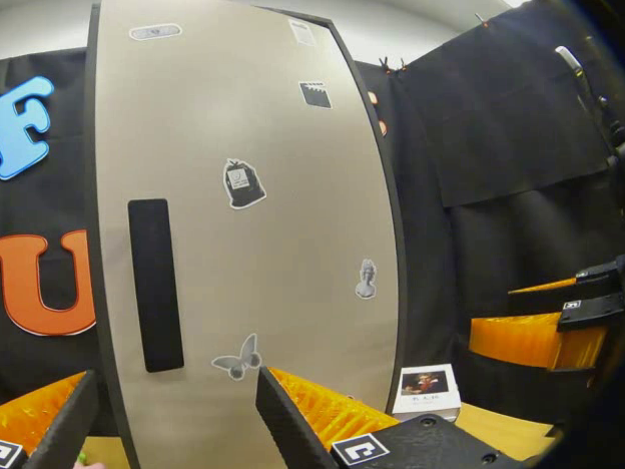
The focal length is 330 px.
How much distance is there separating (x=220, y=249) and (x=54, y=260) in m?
0.547

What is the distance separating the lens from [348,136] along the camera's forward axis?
0.409 meters

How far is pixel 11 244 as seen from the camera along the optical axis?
49.5 centimetres

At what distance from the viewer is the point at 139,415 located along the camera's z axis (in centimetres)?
23.6

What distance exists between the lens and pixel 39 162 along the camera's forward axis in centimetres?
56.8

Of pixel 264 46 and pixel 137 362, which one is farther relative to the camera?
pixel 264 46

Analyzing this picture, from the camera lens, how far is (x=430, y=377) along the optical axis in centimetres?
64.8

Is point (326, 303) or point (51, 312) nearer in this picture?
point (326, 303)

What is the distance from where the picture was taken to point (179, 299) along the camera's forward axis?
0.885 ft

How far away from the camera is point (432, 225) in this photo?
3.357 ft

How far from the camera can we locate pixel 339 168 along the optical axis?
0.392 m

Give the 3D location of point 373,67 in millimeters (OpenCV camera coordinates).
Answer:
(299, -697, 1078)

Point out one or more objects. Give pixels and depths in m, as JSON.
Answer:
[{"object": "handle", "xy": [155, 287], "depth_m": 0.258}, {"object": "cabinet door", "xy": [247, 272], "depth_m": 0.311}]

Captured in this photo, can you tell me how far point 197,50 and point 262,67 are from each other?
0.084 metres

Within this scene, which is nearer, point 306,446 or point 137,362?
point 306,446

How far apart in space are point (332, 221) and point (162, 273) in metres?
0.201

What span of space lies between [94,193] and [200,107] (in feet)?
0.500

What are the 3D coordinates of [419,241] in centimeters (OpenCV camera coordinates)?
(34.8, 2.2, 99.2)
